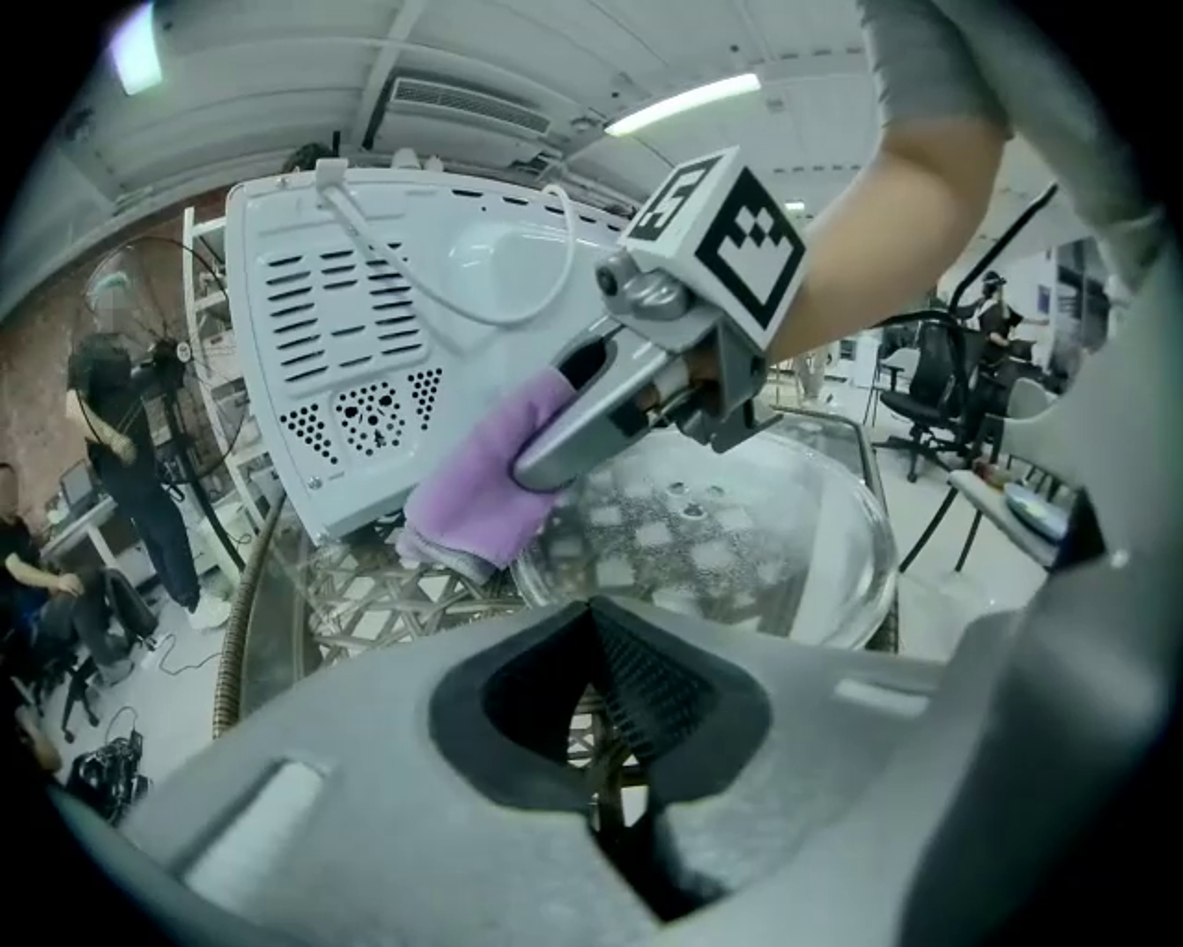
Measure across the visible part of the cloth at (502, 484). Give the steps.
Actual span ≈ 6.3 cm
Endpoints: (461, 444), (542, 522)
Span in the image = √((542 − 461)² + (522 − 444)²) = 112 px
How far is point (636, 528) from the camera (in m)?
0.189
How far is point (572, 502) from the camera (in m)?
0.225
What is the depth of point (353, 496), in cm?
15.8
